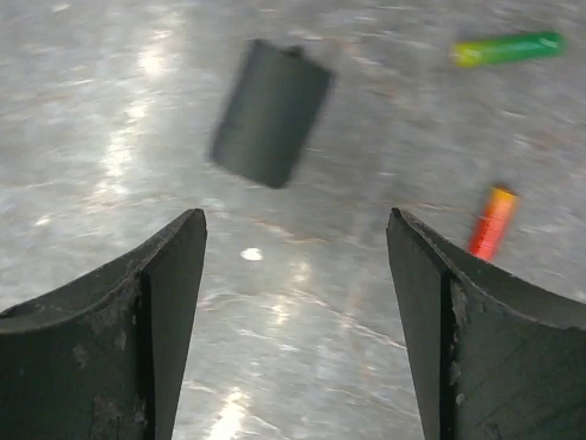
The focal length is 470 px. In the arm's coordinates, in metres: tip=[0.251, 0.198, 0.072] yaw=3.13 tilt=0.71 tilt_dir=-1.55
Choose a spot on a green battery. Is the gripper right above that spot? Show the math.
Green battery: pixel (527, 45)
Where the gripper would land: (298, 180)
Error right in the picture: about 0.093 m
Error up in the picture: about 0.058 m
Picture right, in the arm's axes = (cos(yaw), sin(yaw)) = (cos(3.13), sin(3.13)) = (-1.000, 0.012)
Picture up, in the arm's axes = (-sin(yaw), cos(yaw)) = (-0.012, -1.000)
Move = error right * picture right + error up * picture up = 0.093 * (-1.000, 0.012) + 0.058 * (-0.012, -1.000) = (-0.094, -0.057) m
Goal = tip + move = (0.251, 0.198) + (-0.094, -0.057) = (0.157, 0.141) m
Length of the move = sqrt((-0.094)^2 + (-0.057)^2) = 0.110 m
Lined up (within 0.02 m)? 0.110 >= 0.02, so no
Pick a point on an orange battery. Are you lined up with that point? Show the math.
Orange battery: pixel (503, 200)
Where the gripper would land: (298, 180)
Error right in the picture: about 0.089 m
Error up in the picture: about -0.008 m
Picture right, in the arm's axes = (cos(yaw), sin(yaw)) = (cos(3.13), sin(3.13)) = (-1.000, 0.012)
Picture up, in the arm's axes = (-sin(yaw), cos(yaw)) = (-0.012, -1.000)
Move = error right * picture right + error up * picture up = 0.089 * (-1.000, 0.012) + (-0.008) * (-0.012, -1.000) = (-0.089, 0.009) m
Goal = tip + move = (0.251, 0.198) + (-0.089, 0.009) = (0.162, 0.207) m
Length of the move = sqrt((-0.089)^2 + 0.009^2) = 0.089 m
Lined up (within 0.02 m)? 0.089 >= 0.02, so no
